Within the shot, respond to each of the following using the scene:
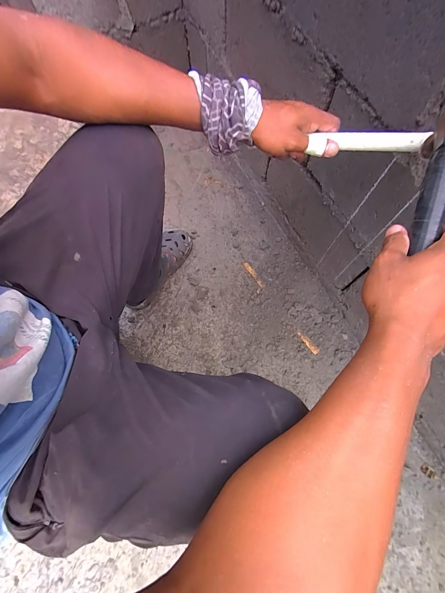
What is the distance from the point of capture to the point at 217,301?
80.2 centimetres

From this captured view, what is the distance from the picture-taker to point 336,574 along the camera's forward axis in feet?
0.435

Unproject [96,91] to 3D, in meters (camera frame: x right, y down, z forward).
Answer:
(-0.141, -0.228, 0.296)

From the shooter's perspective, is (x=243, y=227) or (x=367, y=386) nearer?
(x=367, y=386)

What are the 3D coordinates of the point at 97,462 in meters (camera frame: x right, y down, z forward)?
(-0.123, 0.163, 0.262)

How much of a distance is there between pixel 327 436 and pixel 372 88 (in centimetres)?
49.9

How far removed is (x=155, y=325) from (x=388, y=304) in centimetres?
65.7

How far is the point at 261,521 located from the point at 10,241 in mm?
421

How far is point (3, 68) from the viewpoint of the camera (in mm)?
256

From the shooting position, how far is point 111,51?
0.943 feet

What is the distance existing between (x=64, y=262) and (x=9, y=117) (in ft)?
3.688

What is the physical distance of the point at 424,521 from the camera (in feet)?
2.015

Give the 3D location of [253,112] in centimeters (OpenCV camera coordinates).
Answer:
(3.8, -22.7, 32.9)

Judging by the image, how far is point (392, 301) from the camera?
0.227 metres

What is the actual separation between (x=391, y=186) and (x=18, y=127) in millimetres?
1307

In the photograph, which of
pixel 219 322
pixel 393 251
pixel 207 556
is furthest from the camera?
pixel 219 322

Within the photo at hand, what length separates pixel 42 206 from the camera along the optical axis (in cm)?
35.3

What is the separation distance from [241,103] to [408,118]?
24.7 cm

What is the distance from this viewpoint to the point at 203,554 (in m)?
0.153

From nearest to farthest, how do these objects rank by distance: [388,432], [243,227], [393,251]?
[388,432] → [393,251] → [243,227]

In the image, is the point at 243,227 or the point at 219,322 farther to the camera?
the point at 243,227

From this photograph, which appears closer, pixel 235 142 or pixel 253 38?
pixel 235 142

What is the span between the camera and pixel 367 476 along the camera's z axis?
0.533 ft
